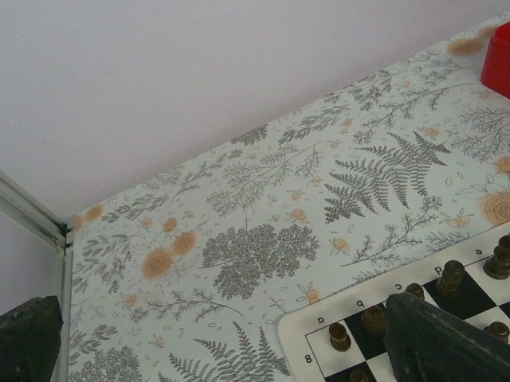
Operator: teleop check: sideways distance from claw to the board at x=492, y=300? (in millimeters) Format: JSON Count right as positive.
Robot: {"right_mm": 219}
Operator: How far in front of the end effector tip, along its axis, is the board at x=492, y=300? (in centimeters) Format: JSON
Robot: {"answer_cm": 14.2}
